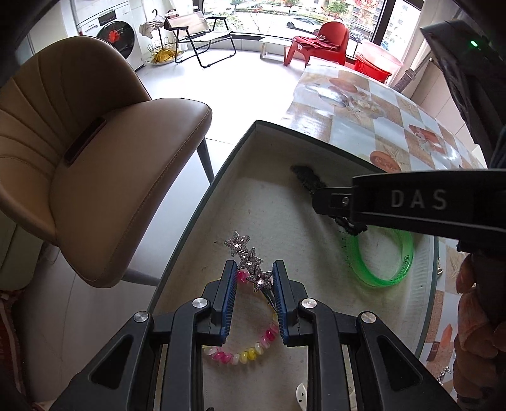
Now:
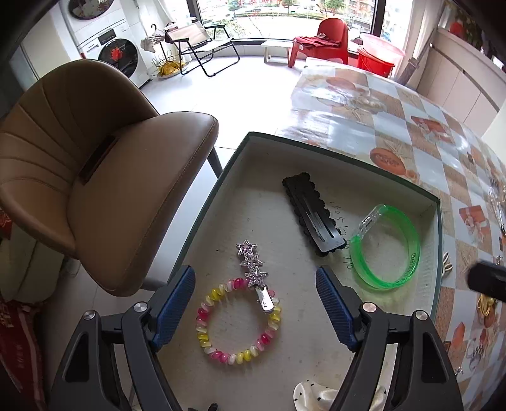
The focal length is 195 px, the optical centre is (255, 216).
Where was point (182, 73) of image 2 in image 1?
[177, 61]
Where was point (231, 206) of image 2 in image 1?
[231, 196]
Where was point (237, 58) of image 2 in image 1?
[233, 52]
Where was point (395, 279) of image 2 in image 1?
[389, 278]
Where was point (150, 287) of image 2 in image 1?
[132, 279]
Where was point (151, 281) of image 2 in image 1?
[131, 273]
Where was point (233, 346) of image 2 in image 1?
[232, 346]
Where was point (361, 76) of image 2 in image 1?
[363, 81]
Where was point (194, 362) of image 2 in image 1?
hidden
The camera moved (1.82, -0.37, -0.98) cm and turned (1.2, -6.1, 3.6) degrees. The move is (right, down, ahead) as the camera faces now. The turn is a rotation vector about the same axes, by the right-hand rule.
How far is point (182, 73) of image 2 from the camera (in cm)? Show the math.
In image 1: (177, 61)
Lens distortion: too large to triangulate
Estimated depth ~ 147.1 cm
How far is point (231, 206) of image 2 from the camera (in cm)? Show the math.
In image 1: (231, 196)
Lens distortion: small
With the camera's turn undone = (231, 196) rotated by (-1.2, 6.1, -3.6) degrees = (251, 201)
Disparity in x = 251 - 231 = 20 px
Pixels from centre = 251 - 255 = -4 px
Depth = (focal length * move right - pixels from centre * move ahead) / disparity = (195 * 1.82 - (-4) * (-0.98)) / 20 = (354.9 - 3.92) / 20 = 350.98 / 20 = 17.5 cm
